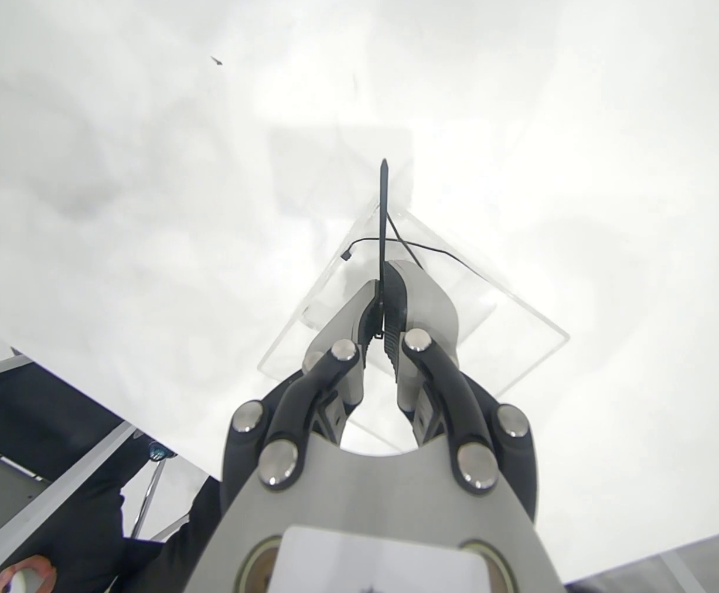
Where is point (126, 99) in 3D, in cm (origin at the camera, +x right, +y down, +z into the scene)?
(-10.5, -9.0, 12.2)

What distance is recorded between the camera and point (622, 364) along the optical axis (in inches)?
5.61

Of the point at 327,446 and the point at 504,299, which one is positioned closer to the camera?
the point at 327,446

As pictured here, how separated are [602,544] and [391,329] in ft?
0.933

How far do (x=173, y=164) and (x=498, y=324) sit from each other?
0.188 meters

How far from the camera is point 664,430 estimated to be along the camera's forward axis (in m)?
0.158

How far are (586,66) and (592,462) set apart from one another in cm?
23.4

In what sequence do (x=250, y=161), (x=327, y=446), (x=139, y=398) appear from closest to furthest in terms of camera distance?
(x=327, y=446) → (x=250, y=161) → (x=139, y=398)

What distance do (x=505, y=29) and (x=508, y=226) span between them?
0.077m

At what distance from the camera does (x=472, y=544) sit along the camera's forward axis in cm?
5.0

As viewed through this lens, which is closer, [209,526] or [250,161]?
[250,161]

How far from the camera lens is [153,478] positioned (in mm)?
1273

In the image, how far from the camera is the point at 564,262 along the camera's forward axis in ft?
0.404

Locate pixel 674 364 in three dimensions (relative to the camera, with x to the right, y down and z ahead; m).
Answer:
(0.181, 0.039, 0.138)

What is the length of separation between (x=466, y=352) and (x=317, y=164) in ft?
0.432

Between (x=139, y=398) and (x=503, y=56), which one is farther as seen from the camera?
(x=139, y=398)

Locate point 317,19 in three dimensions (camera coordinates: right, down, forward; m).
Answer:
(-0.016, -0.111, 0.098)

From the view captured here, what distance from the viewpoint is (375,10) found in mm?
93

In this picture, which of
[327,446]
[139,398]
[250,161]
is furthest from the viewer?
[139,398]

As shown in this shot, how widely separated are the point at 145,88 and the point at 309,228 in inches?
3.64

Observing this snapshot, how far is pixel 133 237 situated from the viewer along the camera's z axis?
15.1 cm

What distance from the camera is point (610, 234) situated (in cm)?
11.4

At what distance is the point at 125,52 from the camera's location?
11.3 centimetres
